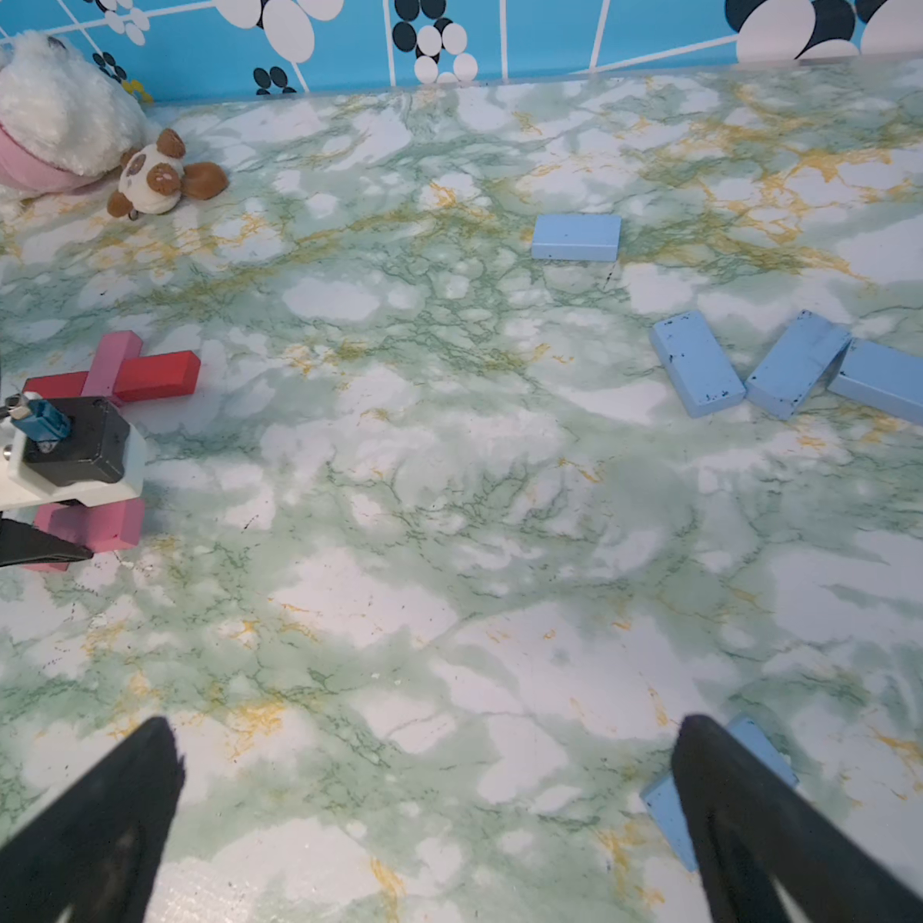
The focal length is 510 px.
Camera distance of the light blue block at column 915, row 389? 27.9 centimeters
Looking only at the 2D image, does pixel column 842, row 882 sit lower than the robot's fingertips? Yes
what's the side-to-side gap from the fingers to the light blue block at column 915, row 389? Right 27.0 centimeters
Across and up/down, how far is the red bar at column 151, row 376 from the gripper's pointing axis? Left 20.5 centimeters, down 4.1 centimeters
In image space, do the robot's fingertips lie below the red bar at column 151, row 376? Yes
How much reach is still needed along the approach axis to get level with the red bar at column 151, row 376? 31.5 centimeters
